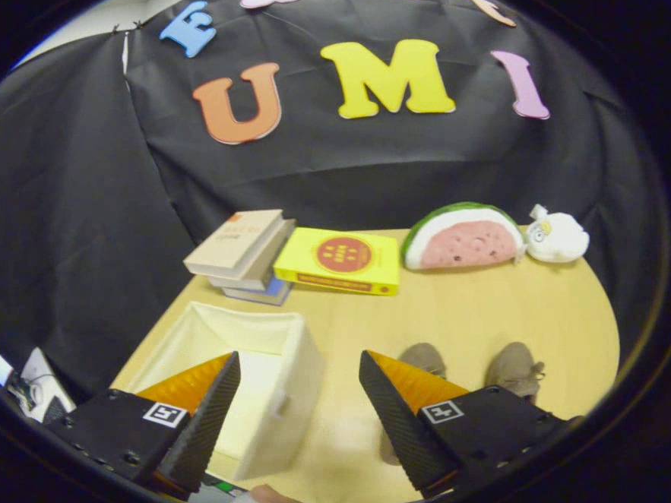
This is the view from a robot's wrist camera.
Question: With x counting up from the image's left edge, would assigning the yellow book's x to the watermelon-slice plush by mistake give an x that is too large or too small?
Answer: too small

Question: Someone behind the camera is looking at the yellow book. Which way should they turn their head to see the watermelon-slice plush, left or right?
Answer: right

